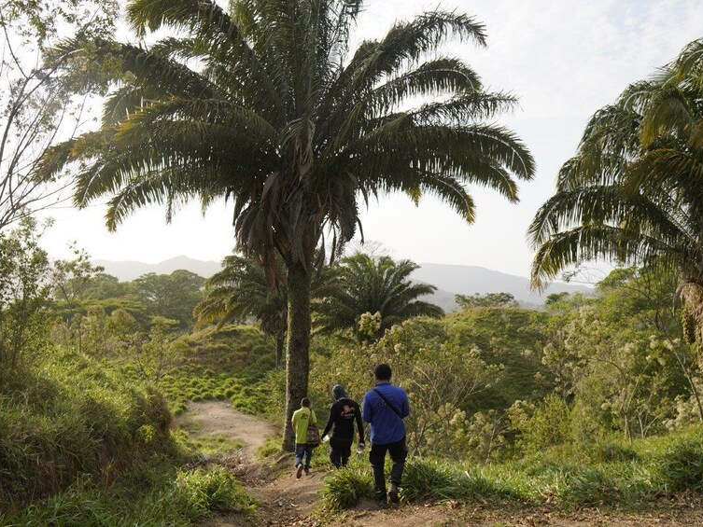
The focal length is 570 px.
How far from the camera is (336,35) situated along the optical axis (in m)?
11.5

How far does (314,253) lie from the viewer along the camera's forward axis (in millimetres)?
11446

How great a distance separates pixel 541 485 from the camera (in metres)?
6.54

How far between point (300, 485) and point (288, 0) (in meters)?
8.61

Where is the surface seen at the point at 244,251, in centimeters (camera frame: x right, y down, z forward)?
(-214, -24, 1141)

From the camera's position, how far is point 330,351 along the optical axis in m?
27.7

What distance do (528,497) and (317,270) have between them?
6.77 metres

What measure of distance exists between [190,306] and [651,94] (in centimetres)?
5344

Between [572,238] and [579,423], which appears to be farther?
[579,423]

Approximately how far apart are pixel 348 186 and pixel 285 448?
18.5ft

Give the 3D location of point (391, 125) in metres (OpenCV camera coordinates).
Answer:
(0.71, -2.44, 9.98)

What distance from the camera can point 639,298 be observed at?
2404 centimetres

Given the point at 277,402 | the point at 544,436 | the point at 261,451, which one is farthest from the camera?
the point at 277,402

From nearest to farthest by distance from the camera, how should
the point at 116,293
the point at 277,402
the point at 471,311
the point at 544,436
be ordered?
the point at 544,436 < the point at 277,402 < the point at 471,311 < the point at 116,293

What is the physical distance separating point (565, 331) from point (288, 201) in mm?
13391

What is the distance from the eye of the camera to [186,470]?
1037 centimetres

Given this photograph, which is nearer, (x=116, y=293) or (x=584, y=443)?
(x=584, y=443)

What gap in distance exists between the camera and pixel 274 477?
10.9 meters

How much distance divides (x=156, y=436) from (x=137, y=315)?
40.5 m

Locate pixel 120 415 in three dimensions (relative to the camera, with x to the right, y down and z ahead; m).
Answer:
(-3.48, 2.30, 8.70)

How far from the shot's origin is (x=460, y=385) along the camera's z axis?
15041 millimetres

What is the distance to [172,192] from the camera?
1161 centimetres

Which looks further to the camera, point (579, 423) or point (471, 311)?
point (471, 311)
